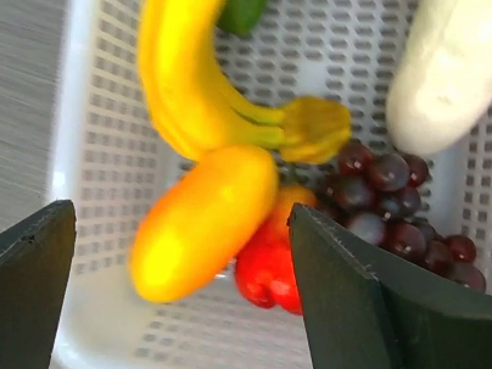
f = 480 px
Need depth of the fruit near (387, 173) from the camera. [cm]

25.0

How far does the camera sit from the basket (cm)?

25.4

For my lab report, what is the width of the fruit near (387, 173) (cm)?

2.2

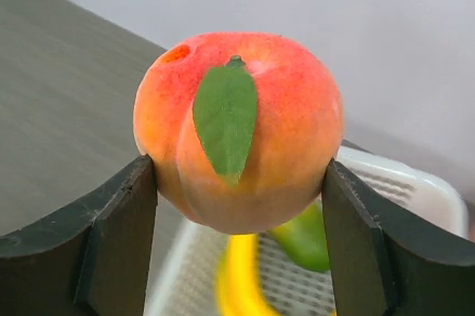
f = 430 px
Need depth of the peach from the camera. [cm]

12.5

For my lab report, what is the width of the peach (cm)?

6.8

